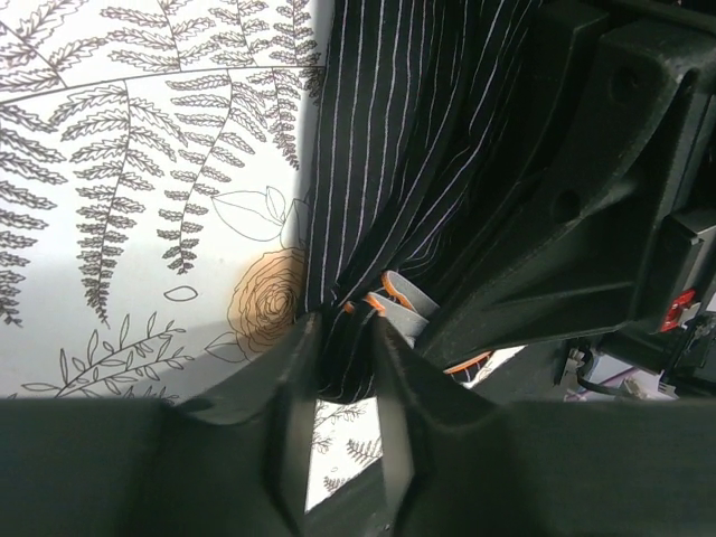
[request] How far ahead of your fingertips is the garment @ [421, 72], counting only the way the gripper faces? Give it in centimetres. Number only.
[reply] 5.7
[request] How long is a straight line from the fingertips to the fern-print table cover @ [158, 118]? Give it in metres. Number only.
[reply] 0.084
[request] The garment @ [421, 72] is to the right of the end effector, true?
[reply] Yes.
